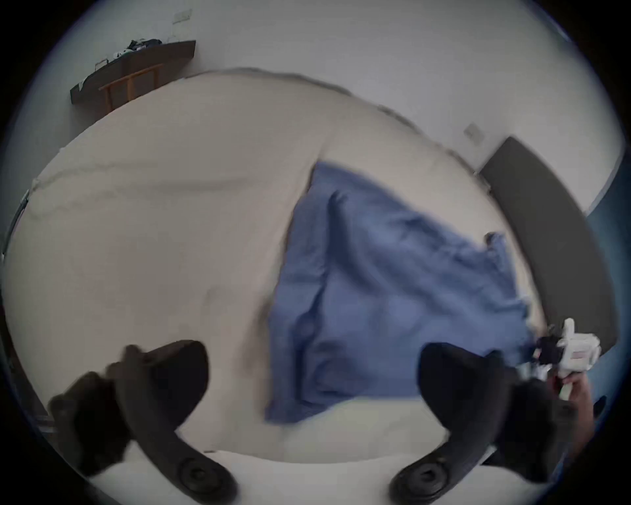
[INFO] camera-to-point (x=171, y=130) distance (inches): 9
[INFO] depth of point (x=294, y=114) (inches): 15
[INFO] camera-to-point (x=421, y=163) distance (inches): 19
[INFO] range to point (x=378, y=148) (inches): 16
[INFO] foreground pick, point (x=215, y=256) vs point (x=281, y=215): point (x=215, y=256)
